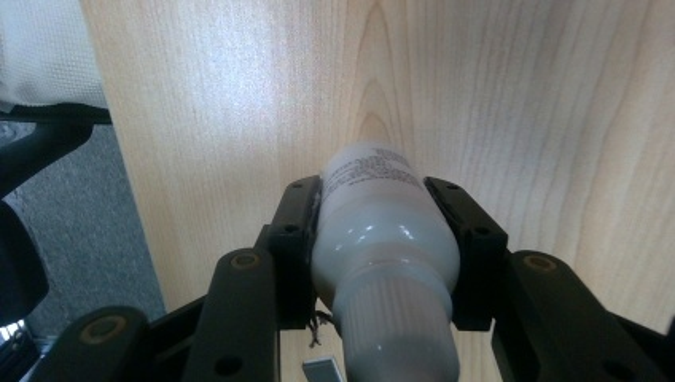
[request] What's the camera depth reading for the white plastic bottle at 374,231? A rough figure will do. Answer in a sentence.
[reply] I'd estimate 7 centimetres.
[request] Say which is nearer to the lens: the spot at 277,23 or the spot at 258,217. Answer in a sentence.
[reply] The spot at 277,23 is closest.
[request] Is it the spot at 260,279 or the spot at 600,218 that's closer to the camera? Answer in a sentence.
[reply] The closer one is the spot at 260,279.
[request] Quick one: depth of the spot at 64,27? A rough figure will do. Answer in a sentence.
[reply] The spot at 64,27 sits about 19 centimetres away.
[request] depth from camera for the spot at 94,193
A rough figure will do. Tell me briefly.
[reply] Roughly 86 centimetres from the viewpoint.
